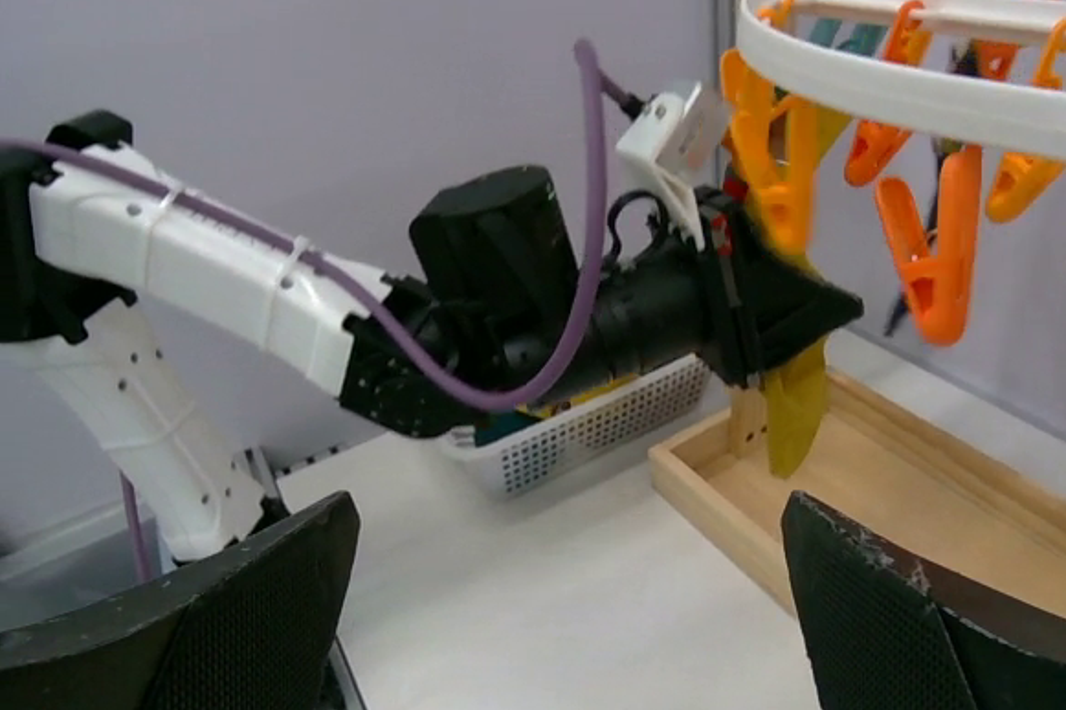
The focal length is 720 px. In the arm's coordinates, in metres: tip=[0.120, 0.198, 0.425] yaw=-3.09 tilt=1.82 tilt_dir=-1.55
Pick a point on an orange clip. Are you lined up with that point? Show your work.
Orange clip: at (901, 39)
Going straight down, the gripper lands: below the picture
Gap right in the picture ≈ 0.144 m
Gap up in the picture ≈ 0.228 m
Picture right, in the arm's axes = (cos(yaw), sin(yaw)) = (cos(-3.09), sin(-3.09)) = (-0.999, -0.052)
Picture up, in the arm's axes = (-sin(yaw), cos(yaw)) = (0.052, -0.999)
Move = gap right × picture right + gap up × picture up = 0.144 × (-0.999, -0.052) + 0.228 × (0.052, -0.999) = (-0.132, -0.235) m
Goal = tip + move = (0.120, 0.198) + (-0.132, -0.235) = (-0.012, -0.037) m
Length of the move = √((-0.132)² + (-0.235)²) = 0.270 m
Lined up (within 0.02 m)? 0.270 ≥ 0.02, so no
